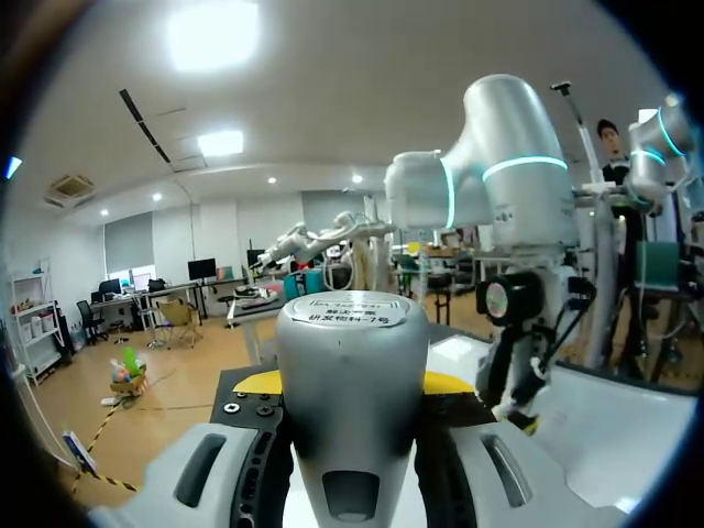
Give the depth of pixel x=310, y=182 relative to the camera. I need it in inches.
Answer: 176.9 in
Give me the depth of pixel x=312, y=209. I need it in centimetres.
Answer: 497.5 cm
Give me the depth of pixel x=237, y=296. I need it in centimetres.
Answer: 141.5 cm
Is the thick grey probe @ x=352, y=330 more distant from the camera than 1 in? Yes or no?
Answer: yes
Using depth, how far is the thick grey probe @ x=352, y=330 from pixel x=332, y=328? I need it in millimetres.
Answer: 6 mm
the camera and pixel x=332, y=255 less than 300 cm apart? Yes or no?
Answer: no
